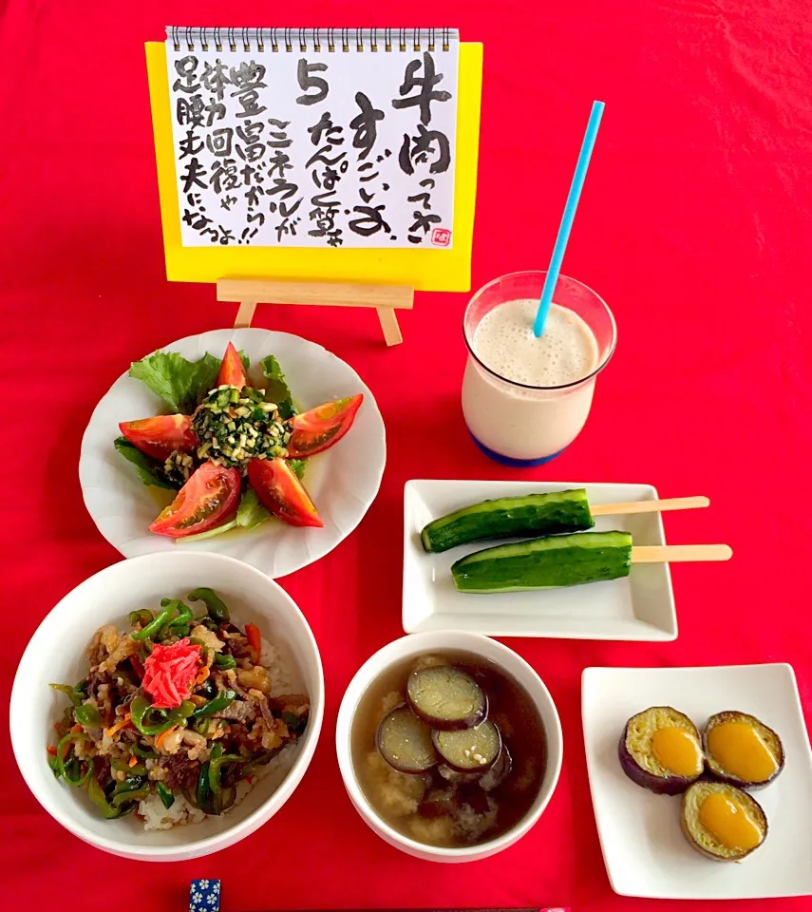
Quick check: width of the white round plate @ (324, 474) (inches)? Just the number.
7.4

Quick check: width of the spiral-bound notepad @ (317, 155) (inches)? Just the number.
7.6

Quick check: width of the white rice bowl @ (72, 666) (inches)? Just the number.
6.6

